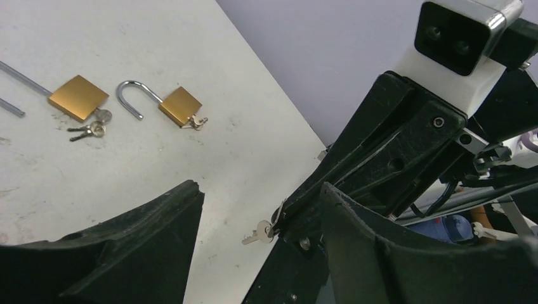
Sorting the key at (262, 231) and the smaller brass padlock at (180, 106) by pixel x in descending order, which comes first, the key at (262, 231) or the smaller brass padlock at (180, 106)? the key
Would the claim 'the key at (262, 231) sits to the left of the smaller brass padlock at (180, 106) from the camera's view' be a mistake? yes
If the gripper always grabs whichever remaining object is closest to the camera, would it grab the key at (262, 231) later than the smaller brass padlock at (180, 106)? no
